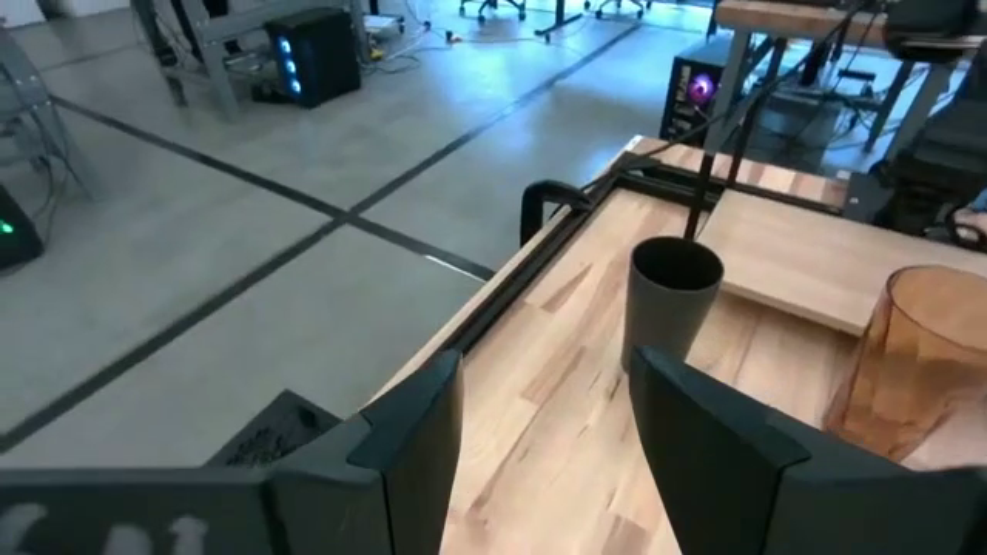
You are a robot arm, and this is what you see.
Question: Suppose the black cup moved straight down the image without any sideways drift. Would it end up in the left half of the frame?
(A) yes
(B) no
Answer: B

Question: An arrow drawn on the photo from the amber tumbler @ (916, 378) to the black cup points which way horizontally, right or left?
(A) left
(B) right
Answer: A

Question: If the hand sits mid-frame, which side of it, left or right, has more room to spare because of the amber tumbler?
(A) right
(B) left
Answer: B

